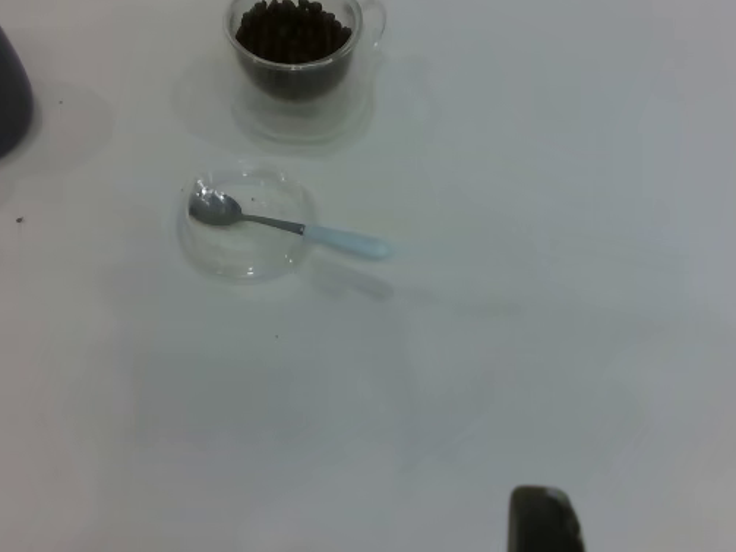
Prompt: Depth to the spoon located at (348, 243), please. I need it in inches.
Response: 21.9in.

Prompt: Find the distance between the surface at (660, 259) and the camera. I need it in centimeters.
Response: 55.8cm.

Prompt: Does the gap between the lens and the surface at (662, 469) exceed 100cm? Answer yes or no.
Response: No.

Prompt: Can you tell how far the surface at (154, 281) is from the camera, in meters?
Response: 0.538m.

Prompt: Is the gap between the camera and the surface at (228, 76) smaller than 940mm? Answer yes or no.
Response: Yes.

